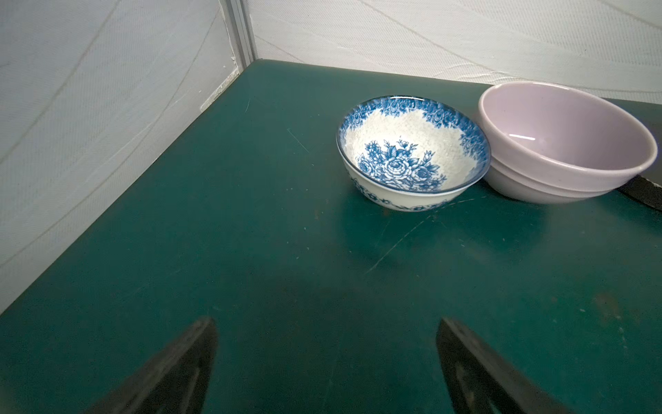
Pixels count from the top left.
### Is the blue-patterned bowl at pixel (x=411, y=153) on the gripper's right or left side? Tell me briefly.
I'd say right.

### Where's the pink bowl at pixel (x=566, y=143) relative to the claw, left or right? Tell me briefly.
Should be right.

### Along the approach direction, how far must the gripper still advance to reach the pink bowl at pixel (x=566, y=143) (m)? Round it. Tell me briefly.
About 0.15 metres along the axis.

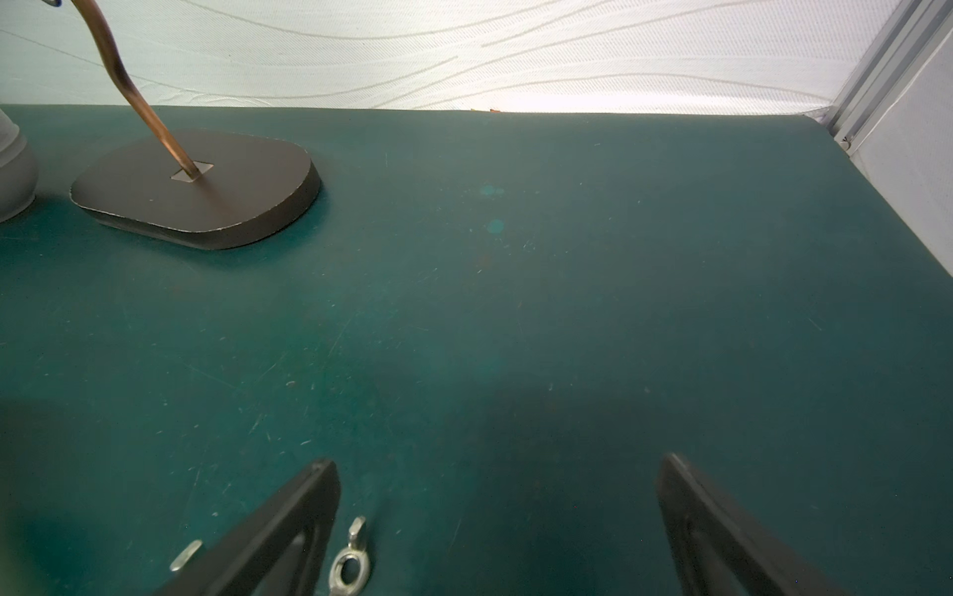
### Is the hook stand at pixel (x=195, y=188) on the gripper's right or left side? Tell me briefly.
I'd say left.

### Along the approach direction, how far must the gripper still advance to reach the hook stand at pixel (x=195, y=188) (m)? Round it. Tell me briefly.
About 0.23 metres along the axis.

